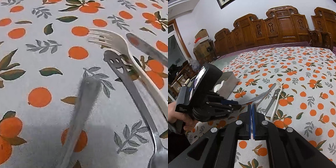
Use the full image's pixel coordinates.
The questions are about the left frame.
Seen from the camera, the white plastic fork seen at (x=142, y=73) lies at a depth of 16.8 cm.
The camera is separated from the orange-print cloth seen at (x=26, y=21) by 22.3 cm.
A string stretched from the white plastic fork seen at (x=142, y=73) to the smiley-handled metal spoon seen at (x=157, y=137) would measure 6.1 cm.
